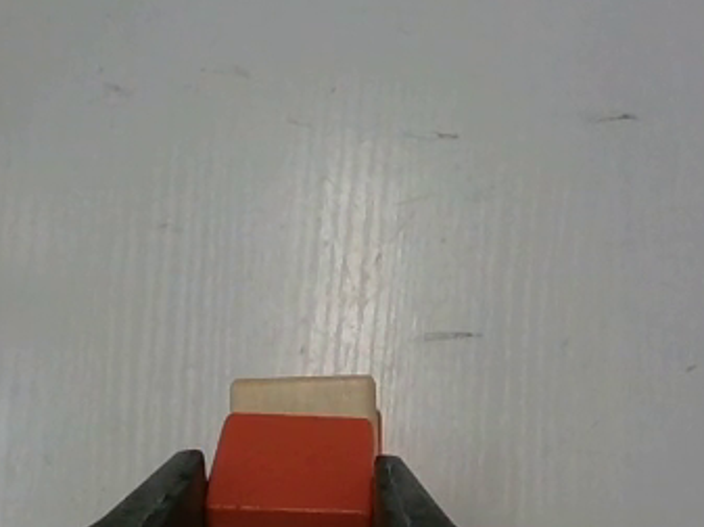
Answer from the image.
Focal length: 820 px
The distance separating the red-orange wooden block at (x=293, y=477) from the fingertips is 3 mm.
